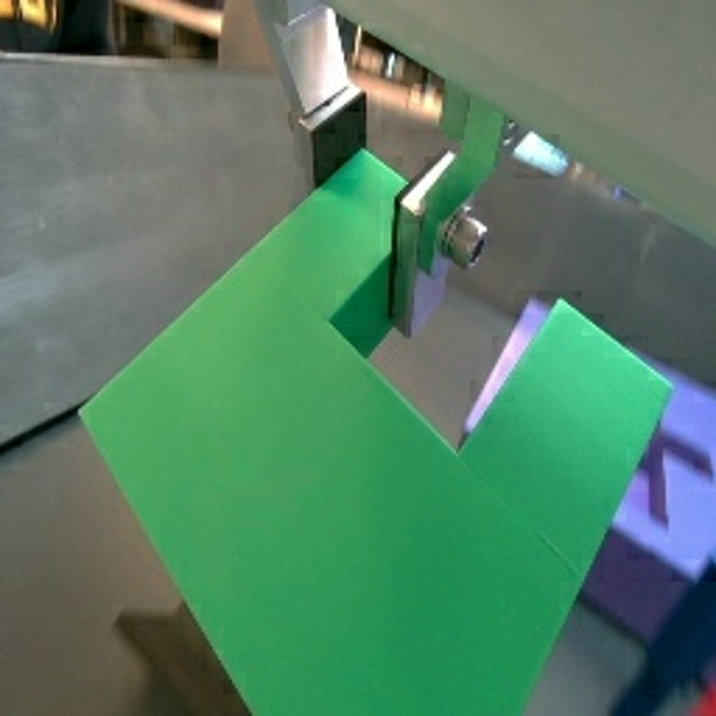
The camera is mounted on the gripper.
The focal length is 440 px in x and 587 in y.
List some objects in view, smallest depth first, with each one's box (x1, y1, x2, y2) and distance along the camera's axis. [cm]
dark blue object: [613, 554, 716, 716], 20.3 cm
purple box: [464, 299, 716, 640], 26.6 cm

